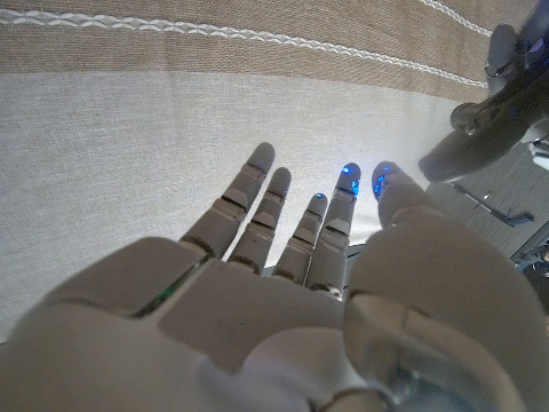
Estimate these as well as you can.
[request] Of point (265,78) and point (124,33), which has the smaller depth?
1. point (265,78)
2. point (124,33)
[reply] 2
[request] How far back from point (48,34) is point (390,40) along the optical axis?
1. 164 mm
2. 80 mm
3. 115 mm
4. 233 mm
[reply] 1
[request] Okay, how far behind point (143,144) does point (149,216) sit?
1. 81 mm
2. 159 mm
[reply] 1
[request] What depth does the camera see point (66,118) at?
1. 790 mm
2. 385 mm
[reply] 2
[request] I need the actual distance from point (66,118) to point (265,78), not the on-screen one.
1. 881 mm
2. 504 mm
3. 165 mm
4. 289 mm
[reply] 4
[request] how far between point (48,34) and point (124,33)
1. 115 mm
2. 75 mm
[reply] 2
